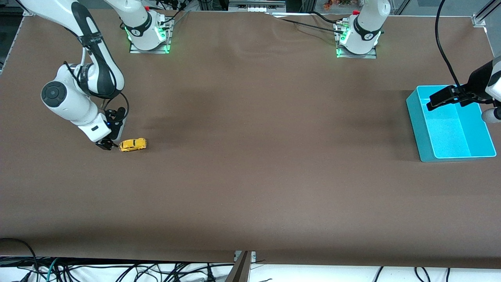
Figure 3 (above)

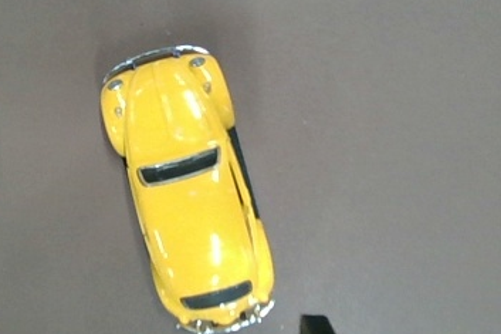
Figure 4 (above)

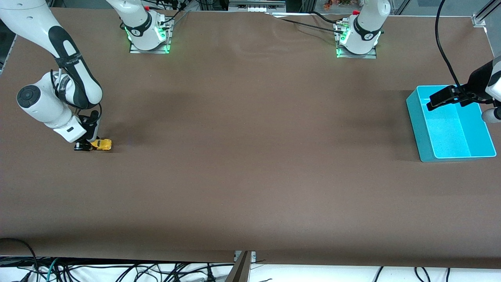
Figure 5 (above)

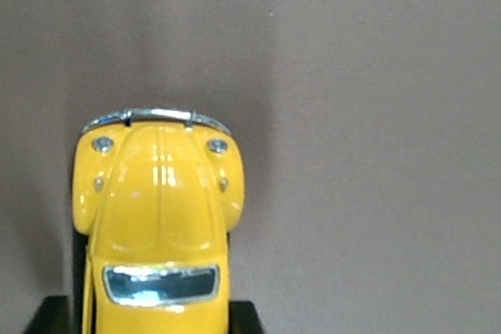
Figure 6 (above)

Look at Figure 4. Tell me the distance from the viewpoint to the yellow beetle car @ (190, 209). 190 mm.
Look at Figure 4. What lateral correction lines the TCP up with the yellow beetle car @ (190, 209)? 12 mm right.
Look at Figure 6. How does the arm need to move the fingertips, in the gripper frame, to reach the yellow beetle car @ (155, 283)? 2 mm right, then 25 mm up, then 25 mm back.
